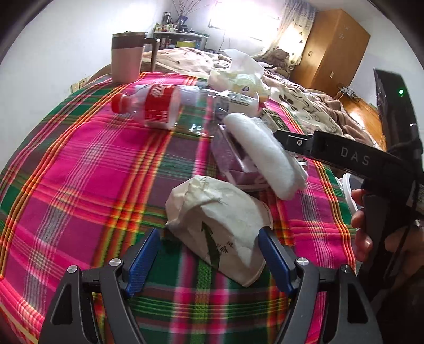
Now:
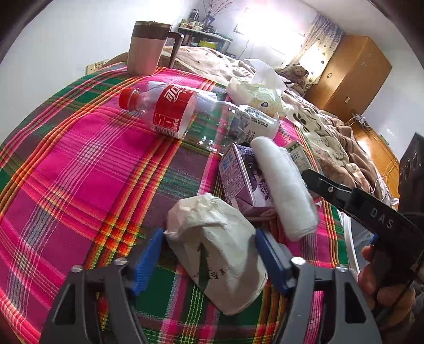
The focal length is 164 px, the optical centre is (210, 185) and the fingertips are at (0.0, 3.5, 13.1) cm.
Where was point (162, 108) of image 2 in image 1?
[150, 104]
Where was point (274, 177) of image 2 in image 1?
[251, 145]
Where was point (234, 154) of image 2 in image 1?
[221, 133]
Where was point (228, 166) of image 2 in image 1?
[218, 144]
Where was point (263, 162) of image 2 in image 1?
[238, 133]
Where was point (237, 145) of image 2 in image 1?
[223, 126]
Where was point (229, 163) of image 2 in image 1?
[218, 142]
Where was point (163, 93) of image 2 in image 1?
[150, 92]
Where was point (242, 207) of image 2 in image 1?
[235, 177]
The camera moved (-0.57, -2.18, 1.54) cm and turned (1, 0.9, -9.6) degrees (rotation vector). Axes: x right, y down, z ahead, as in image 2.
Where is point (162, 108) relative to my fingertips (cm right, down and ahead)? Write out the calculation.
In image 1: (150, 104)
Lens distortion: too large to triangulate
Depth ≈ 14.3 cm
Right of the camera ≈ -4.7 cm
Down from the camera ≈ -7.6 cm
Offset = (right, down, depth) − fingertips = (-4.7, -7.6, 14.3) − (0.0, 3.5, 13.1) = (-4.7, -11.1, 1.2) cm
Between the fingers? no
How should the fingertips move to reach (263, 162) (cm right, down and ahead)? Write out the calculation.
In image 1: (238, 133)
Lens distortion: too large to triangulate
Depth ≈ 13.3 cm
Right of the camera ≈ 4.5 cm
Down from the camera ≈ -2.0 cm
Offset = (right, down, depth) − fingertips = (4.5, -2.0, 13.3) − (0.0, 3.5, 13.1) = (4.5, -5.5, 0.2) cm
Between the fingers? no
